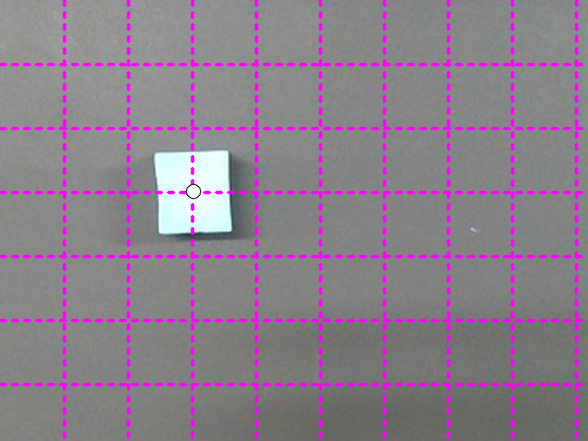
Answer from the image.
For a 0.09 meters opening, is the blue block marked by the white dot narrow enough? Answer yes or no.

Yes.

